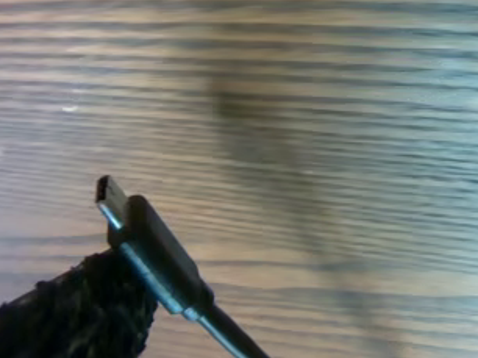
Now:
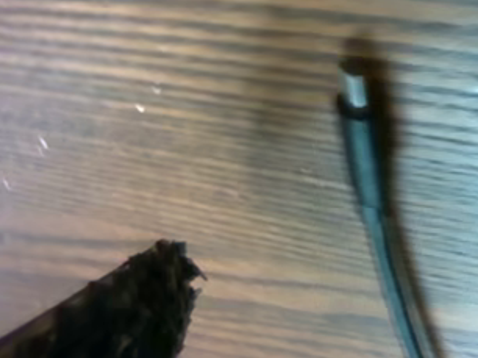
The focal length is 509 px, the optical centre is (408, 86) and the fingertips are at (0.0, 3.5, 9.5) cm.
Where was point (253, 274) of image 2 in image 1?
[207, 256]
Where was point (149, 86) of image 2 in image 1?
[69, 87]
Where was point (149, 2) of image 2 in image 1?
[48, 8]
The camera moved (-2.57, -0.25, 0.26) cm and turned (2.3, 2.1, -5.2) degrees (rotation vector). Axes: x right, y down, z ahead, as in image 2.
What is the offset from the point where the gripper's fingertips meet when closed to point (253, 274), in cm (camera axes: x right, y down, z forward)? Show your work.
In image 1: (207, 256)
Lens distortion: small
With the camera's turn undone = (207, 256) rotated by (-2.3, -2.1, 5.2) degrees = (166, 261)
Shift in x = 166 − 253 = -87 px
Pixels from centre = 166 − 408 = -242 px
Depth = (focal length × move right − pixels from centre × move ahead) / shift = (509 × (-2.57) − (-242) × 0.26) / (-87) = (-1308.13 − (-62.92)) / (-87) = -1245.21 / (-87) = 14.3 cm
Right of the camera = (x − centre x) × depth / focal length = (253 − 408) × 14.3 / 509 = -4.4 cm
Down from the camera = (y − centre y) × depth / focal length = (274 − 86) × 14.3 / 509 = 5.3 cm
From the fingertips = (right, down, depth) − fingertips = (-4.4, 5.3, 14.3) − (0.0, 3.5, 9.5) = (-4.4, 1.8, 4.8) cm
Between the fingers? no
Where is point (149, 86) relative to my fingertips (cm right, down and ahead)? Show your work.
In image 1: (69, 87)
Lens distortion: small
With the camera's turn undone = (69, 87) rotated by (-2.3, -2.1, 5.2) degrees = (42, 75)
Shift in x = 42 − 149 = -107 px
Pixels from centre = 42 − 408 = -366 px
Depth = (focal length × move right − pixels from centre × move ahead) / shift = (509 × (-2.57) − (-366) × 0.26) / (-107) = (-1308.13 − (-95.16)) / (-107) = -1212.97 / (-107) = 11.3 cm
Right of the camera = (x − centre x) × depth / focal length = (149 − 408) × 11.3 / 509 = -5.7 cm
Down from the camera = (y − centre y) × depth / focal length = (86 − 86) × 11.3 / 509 = 0.0 cm
From the fingertips = (right, down, depth) − fingertips = (-5.7, 0.0, 11.3) − (0.0, 3.5, 9.5) = (-5.7, -3.5, 1.8) cm
Between the fingers? no
